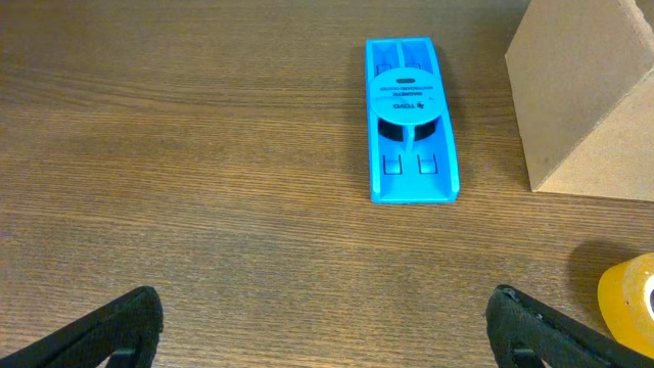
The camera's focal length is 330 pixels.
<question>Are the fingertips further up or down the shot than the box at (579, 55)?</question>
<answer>down</answer>
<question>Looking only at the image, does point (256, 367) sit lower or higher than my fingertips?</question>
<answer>lower</answer>
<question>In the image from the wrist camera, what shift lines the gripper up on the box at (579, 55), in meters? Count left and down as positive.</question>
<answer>(-0.132, -0.057)</answer>
